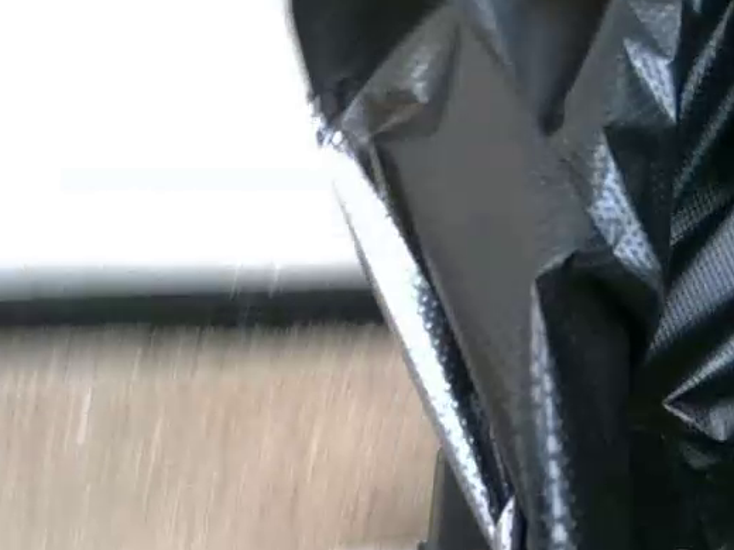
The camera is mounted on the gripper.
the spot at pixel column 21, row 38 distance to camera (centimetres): 43.7
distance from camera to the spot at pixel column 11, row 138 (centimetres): 46.7
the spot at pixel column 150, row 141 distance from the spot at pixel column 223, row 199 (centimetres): 5.3
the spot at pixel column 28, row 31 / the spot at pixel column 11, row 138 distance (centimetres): 5.7
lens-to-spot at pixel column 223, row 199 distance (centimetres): 50.1
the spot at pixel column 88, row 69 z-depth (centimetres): 44.9
